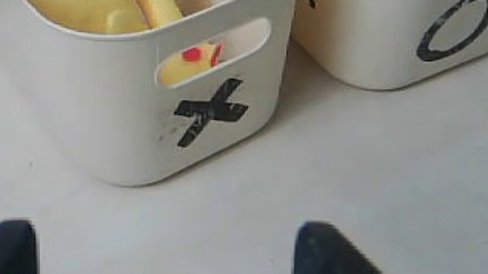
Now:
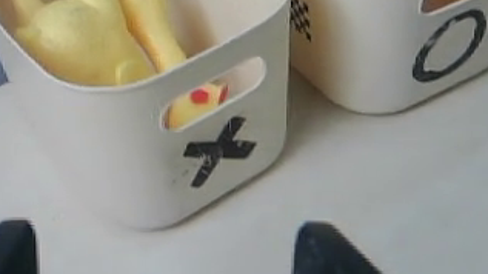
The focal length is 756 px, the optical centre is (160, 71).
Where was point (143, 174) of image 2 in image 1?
[131, 132]
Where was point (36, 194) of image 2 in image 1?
[13, 141]
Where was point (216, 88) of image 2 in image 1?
[210, 47]
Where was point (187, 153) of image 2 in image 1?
[177, 111]
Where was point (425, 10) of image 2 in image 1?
out of view
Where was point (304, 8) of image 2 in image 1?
out of view
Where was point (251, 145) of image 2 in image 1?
[243, 109]
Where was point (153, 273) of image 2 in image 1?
[129, 235]
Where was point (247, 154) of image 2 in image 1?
[237, 118]
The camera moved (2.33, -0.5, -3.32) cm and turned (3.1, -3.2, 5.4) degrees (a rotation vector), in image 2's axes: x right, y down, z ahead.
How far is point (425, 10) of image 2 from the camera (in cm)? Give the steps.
Same point in image 1: out of view, so can't triangulate
Estimated depth ≈ 53.4 cm
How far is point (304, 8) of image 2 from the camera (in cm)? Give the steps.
Same point in image 1: out of view, so can't triangulate
Estimated depth ≈ 56.8 cm
